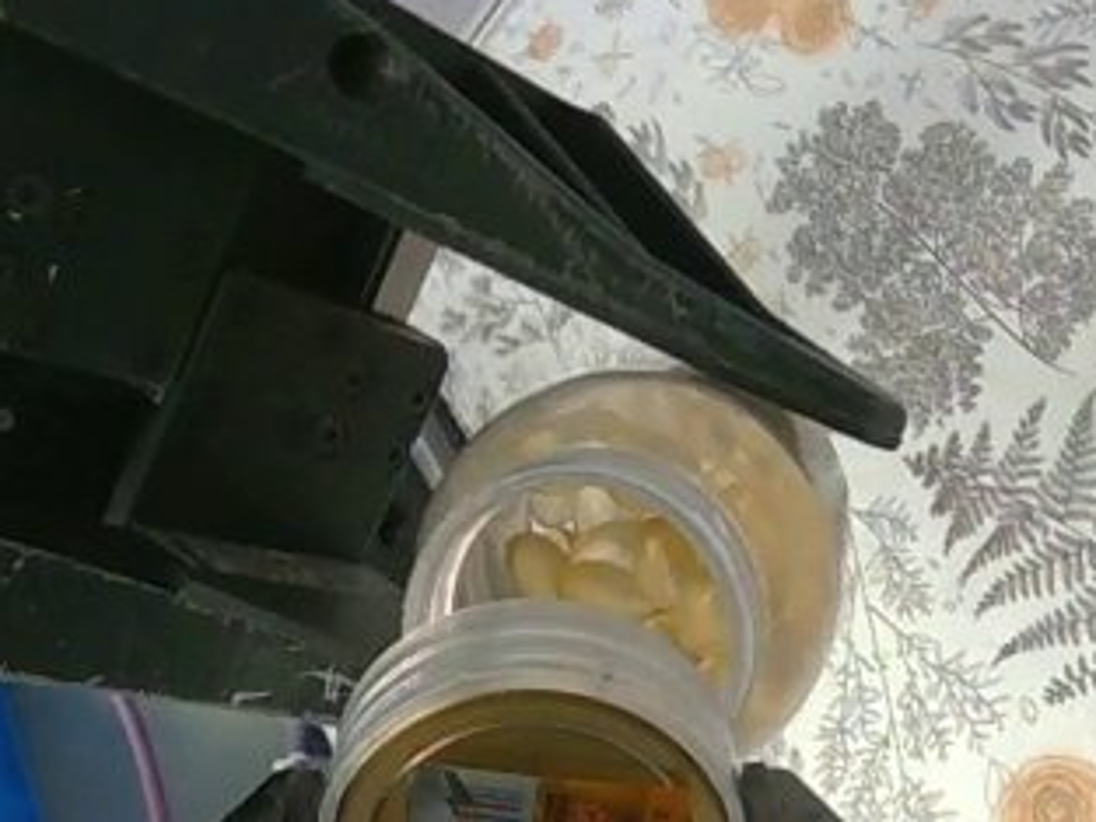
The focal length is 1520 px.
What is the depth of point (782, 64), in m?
0.611
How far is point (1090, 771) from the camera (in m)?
0.478
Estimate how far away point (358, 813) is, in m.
0.133
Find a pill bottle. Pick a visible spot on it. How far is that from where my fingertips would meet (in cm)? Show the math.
Where the fingertips would meet: at (534, 780), depth ~ 14.9 cm
Pill bottle: at (607, 662), depth ~ 13.4 cm
Ahead = object depth - fingertip depth = 13.4 - 14.9 = -1.5 cm
Right of the fingertips ~ 0.7 cm
Down from the fingertips ~ -1.2 cm
Straight-line distance = sqrt(ahead**2 + right**2 + down**2) = sqrt((-1.5)**2 + 0.7**2 + (-1.2)**2) = 2.0 cm
